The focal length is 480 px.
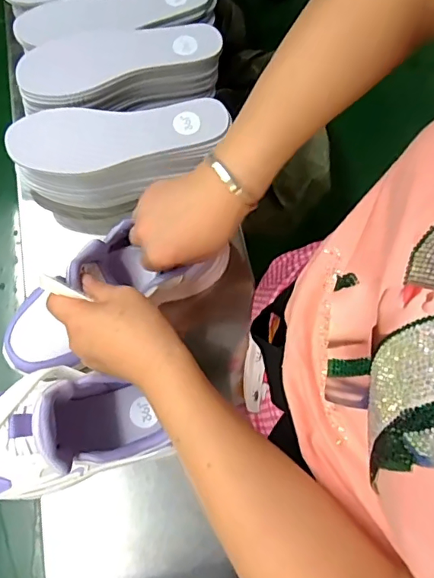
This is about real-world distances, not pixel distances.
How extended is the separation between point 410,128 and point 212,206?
94.2 cm

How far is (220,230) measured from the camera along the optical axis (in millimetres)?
350

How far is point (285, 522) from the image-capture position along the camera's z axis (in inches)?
10.79

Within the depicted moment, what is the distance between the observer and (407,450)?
0.688ft

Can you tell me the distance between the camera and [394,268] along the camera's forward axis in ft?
0.796

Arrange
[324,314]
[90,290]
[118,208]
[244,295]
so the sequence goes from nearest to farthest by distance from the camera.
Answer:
[324,314] → [90,290] → [118,208] → [244,295]

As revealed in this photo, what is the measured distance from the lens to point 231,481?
0.285m

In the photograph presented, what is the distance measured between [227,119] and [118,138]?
11.0 cm

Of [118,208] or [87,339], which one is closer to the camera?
[87,339]

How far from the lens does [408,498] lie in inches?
8.23

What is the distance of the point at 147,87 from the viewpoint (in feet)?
1.654

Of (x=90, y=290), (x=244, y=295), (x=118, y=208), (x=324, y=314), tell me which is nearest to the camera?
(x=324, y=314)

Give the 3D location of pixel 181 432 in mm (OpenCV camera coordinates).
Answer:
(-24, 88, 301)

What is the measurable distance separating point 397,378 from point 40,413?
22.5 cm

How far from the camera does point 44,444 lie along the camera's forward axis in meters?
0.321

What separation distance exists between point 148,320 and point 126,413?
142 millimetres

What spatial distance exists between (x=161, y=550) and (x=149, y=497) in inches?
1.71

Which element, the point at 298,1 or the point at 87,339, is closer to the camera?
the point at 87,339

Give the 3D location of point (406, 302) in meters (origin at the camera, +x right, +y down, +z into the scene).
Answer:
(0.085, 0.005, 0.235)

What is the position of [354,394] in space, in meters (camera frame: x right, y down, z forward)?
(0.076, 0.059, 0.291)

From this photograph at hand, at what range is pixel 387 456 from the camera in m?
0.220

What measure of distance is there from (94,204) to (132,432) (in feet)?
0.774

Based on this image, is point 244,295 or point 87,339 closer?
point 87,339
